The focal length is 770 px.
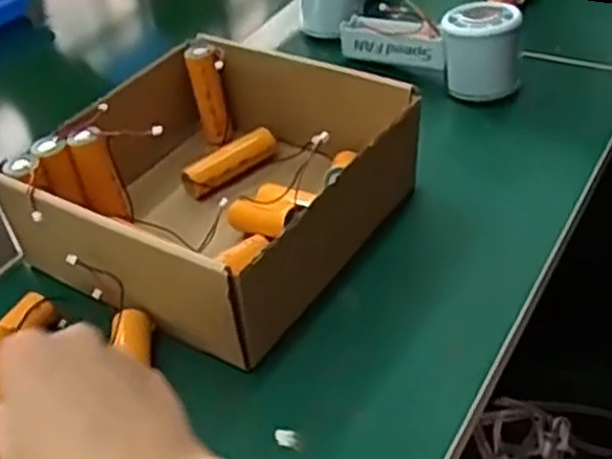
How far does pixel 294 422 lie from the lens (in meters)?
0.388

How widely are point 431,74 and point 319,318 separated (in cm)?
27.2

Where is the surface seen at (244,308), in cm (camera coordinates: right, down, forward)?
(-3.1, 4.0, 38.8)

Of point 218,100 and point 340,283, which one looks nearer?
point 340,283

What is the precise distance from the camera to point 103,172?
1.596ft

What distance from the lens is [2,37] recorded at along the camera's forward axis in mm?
808

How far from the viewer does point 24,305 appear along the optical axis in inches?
17.12

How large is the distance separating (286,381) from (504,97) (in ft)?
1.035

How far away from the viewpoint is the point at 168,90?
55.1 centimetres

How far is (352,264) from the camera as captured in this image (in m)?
0.469

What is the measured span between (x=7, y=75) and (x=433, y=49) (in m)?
0.483

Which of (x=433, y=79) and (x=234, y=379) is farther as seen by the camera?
(x=433, y=79)

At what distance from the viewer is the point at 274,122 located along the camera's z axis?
56.3cm

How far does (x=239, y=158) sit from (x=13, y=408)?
0.287 meters

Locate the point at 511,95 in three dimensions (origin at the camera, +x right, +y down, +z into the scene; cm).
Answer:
(15.9, -10.3, 60.6)

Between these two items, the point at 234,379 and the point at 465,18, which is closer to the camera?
the point at 234,379

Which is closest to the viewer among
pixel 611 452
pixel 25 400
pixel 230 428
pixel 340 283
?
pixel 25 400

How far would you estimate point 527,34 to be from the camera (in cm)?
66.7

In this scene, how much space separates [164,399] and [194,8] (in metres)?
1.483

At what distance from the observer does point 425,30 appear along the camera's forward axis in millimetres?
613

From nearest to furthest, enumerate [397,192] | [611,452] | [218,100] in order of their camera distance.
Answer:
[397,192], [218,100], [611,452]

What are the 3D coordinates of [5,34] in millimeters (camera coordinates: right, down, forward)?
(-318, -207, 811)

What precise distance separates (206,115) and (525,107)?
24.3 centimetres
